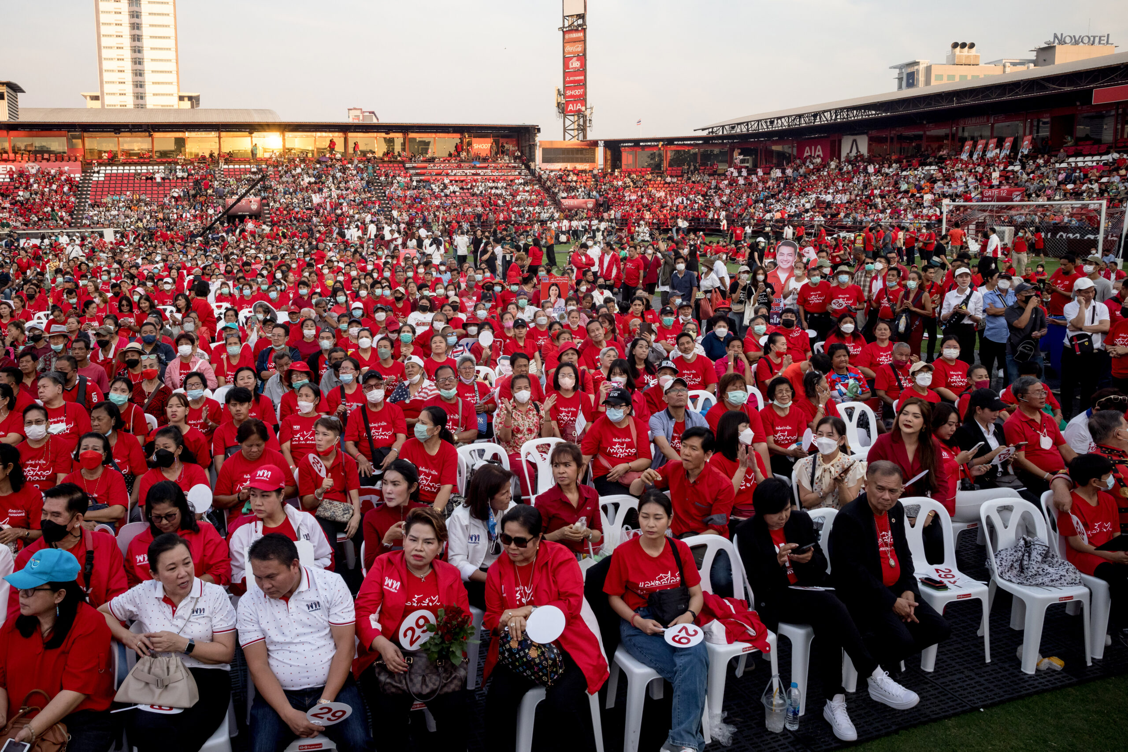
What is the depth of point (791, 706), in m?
3.898
